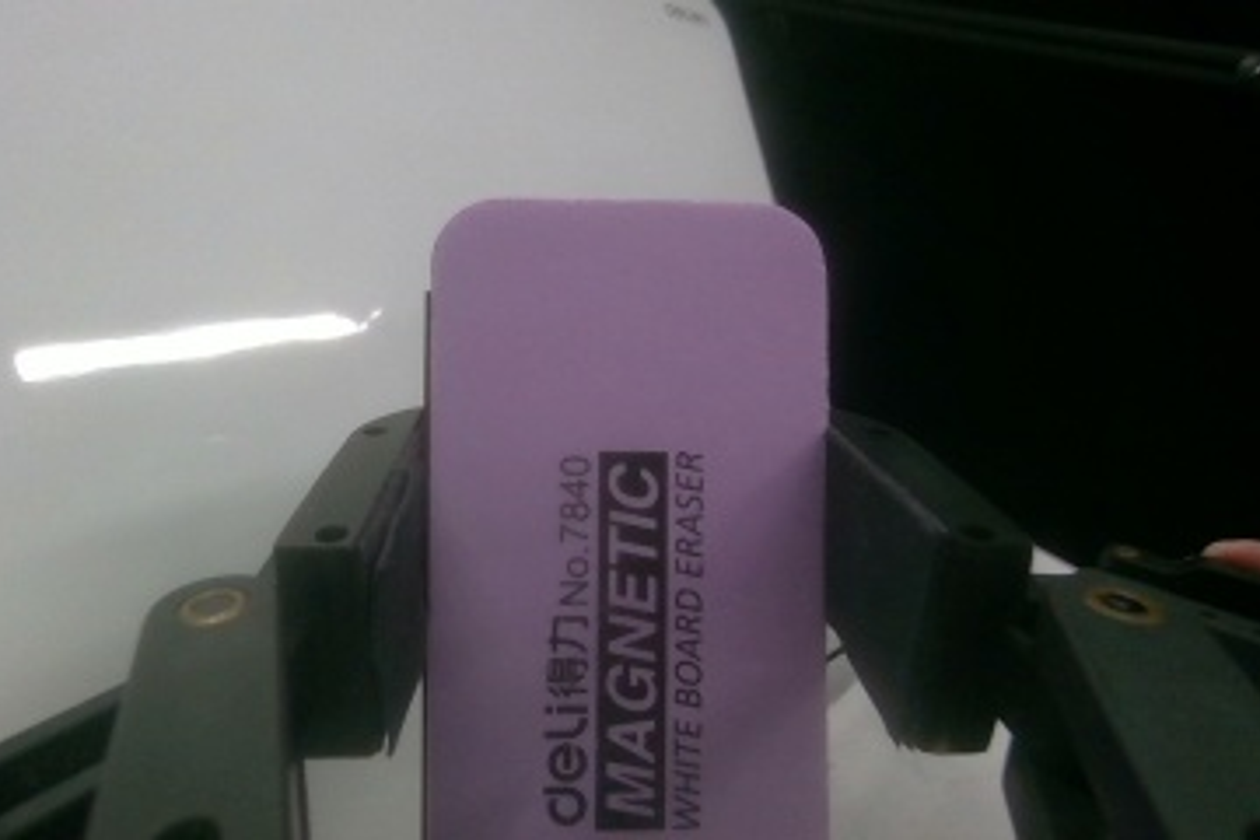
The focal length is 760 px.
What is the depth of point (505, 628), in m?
0.083
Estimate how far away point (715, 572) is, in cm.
8.5
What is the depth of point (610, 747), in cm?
8.3
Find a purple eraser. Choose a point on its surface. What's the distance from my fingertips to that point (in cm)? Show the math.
Where the fingertips would meet: at (611, 470), depth ≈ 11.4 cm
Purple eraser: at (631, 358), depth ≈ 8.8 cm
Forward = object depth - fingertip depth = 8.8 - 11.4 = -2.6 cm
Right of the fingertips ≈ 0.0 cm
Down from the fingertips ≈ -1.5 cm
Total distance = √(forward² + right² + down²) = √((-2.6)² + 0.0² + (-1.5)²) = 3.0 cm
